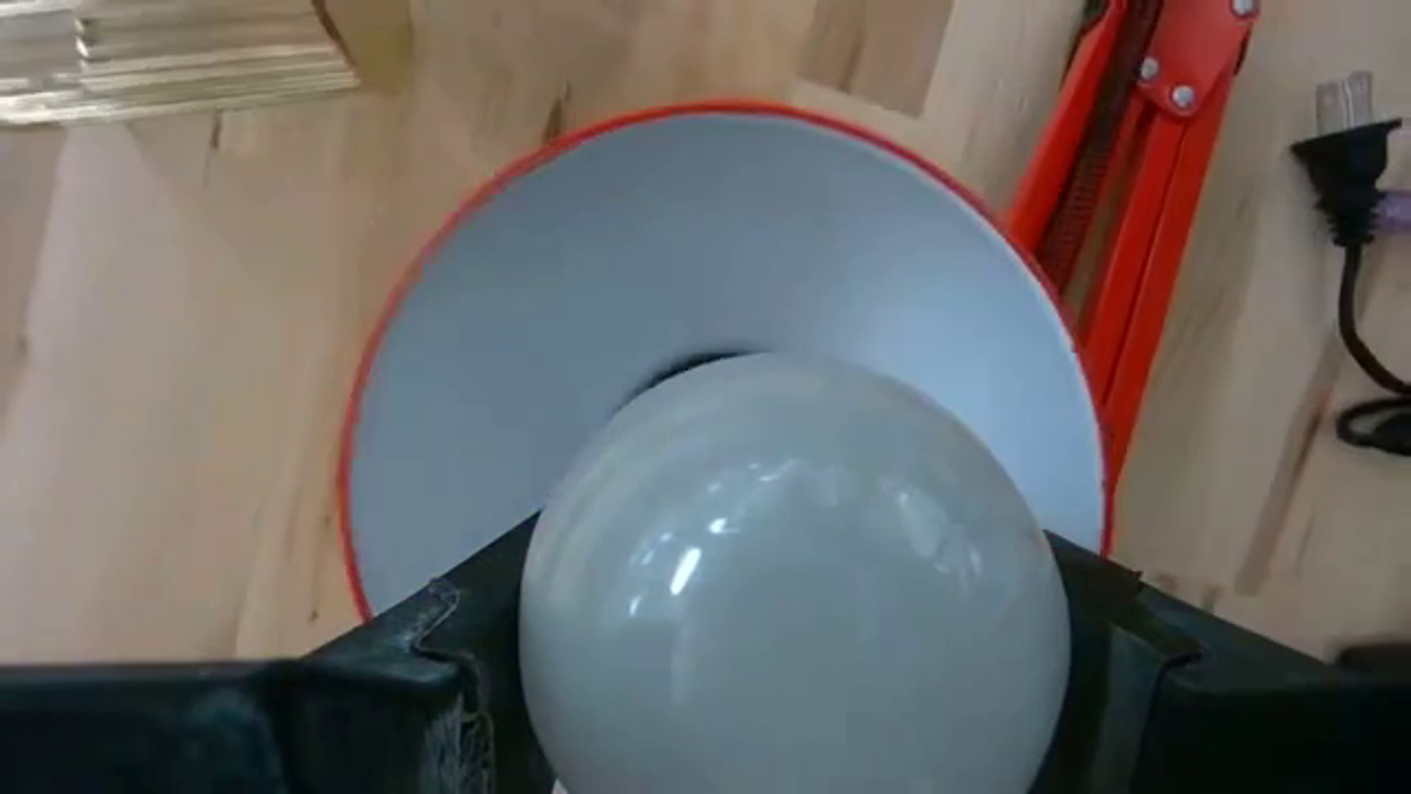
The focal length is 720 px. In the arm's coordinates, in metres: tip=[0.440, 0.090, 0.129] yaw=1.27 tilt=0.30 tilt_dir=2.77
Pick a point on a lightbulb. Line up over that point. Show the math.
Lightbulb: at (796, 609)
Going straight down, the gripper lands at: (777, 528)
Gap right in the image ≈ -0.004 m
Gap up in the image ≈ 0.002 m
Image right, in the arm's axes = (cos(yaw), sin(yaw)) = (cos(1.27), sin(1.27)) = (0.296, 0.955)
Image up, in the arm's axes = (-sin(yaw), cos(yaw)) = (-0.955, 0.296)
Move = gap right × image right + gap up × image up = -0.004 × (0.296, 0.955) + 0.002 × (-0.955, 0.296) = (-0.003, -0.003) m
Goal = tip + move = (0.440, 0.090) + (-0.003, -0.003) = (0.437, 0.087) m
Distance to move = √((-0.003)² + (-0.003)²) = 0.004 m
Lined up before the move (within 0.02 m)? 0.004 < 0.02, so yes
